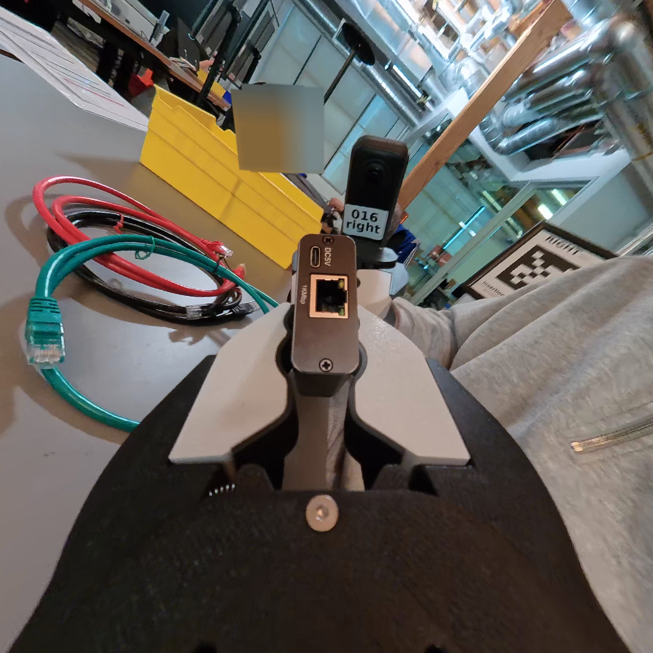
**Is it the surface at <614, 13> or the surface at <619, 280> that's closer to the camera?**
surface at <619, 280>

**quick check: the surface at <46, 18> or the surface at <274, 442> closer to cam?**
surface at <274, 442>

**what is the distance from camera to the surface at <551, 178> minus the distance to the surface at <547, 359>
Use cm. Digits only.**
278

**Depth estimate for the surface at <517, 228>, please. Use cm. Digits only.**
409

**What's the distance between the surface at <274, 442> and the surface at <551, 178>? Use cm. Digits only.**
425

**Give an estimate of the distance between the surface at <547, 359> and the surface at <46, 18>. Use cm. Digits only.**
330

